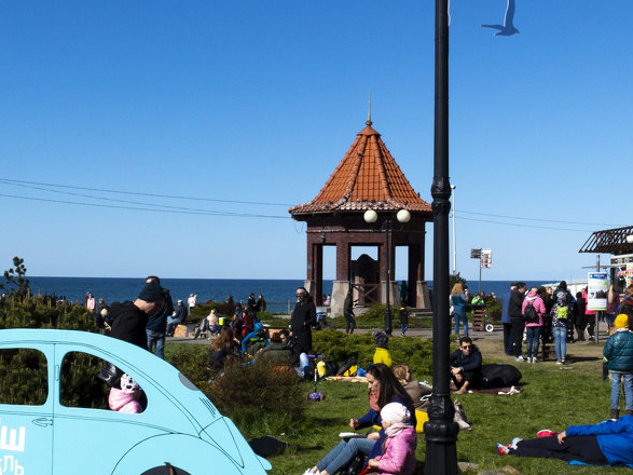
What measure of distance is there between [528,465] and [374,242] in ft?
87.5

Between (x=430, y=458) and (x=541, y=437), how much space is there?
486 cm

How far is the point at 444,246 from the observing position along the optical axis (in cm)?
649

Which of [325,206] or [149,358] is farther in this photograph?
[325,206]

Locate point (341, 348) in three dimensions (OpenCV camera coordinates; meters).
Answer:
(0.52, 2.33, 19.83)

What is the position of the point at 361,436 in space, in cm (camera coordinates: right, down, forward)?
(44, 194, 912)

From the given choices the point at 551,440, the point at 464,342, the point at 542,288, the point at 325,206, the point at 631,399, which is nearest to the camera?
the point at 551,440

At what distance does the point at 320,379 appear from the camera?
1796 centimetres

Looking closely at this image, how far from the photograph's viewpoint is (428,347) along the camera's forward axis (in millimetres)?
19503

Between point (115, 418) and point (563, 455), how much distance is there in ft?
18.7

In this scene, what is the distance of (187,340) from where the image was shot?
99.5 ft

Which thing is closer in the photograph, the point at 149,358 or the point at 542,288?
the point at 149,358

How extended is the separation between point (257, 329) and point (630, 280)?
1707 cm

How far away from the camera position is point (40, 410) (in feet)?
21.3

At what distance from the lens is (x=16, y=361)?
807cm

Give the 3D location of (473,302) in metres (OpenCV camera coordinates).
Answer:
(5.76, 2.41, 34.77)

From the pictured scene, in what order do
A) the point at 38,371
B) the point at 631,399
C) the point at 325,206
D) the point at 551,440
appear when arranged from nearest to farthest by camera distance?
the point at 38,371, the point at 551,440, the point at 631,399, the point at 325,206

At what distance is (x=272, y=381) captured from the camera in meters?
11.8

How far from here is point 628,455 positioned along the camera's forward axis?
9786 millimetres

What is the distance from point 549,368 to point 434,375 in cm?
1372

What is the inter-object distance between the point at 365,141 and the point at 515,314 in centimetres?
1995

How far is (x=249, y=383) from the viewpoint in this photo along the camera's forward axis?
11.8 m

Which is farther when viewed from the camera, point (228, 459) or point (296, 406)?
point (296, 406)
